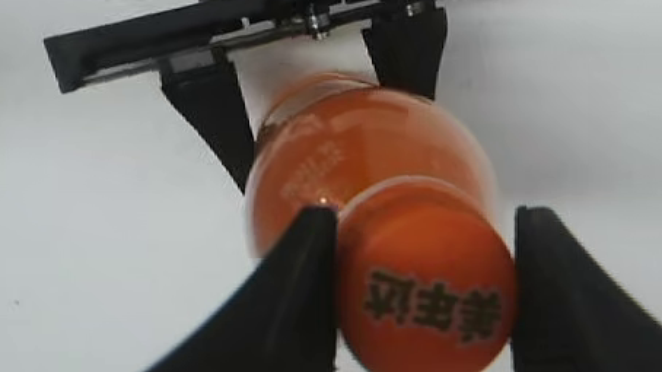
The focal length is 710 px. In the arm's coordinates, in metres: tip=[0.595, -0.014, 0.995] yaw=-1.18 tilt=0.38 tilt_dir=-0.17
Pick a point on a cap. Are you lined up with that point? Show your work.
Cap: pixel (425, 299)
Going straight down, the gripper lands at: (428, 265)
Error right in the image ≈ -0.004 m
Error up in the image ≈ -0.002 m
Image right, in the arm's axes = (cos(yaw), sin(yaw)) = (cos(-1.18), sin(-1.18)) = (0.381, -0.925)
Image up, in the arm's axes = (-sin(yaw), cos(yaw)) = (0.925, 0.381)
Move = error right × image right + error up × image up = -0.004 × (0.381, -0.925) + (-0.002) × (0.925, 0.381) = (-0.003, 0.003) m
Target = tip + move = (0.595, -0.014) + (-0.003, 0.003) = (0.592, -0.011) m
Length of the move = √((-0.003)² + 0.003²) = 0.004 m
Lined up (within 0.02 m)? 0.004 < 0.02, so yes
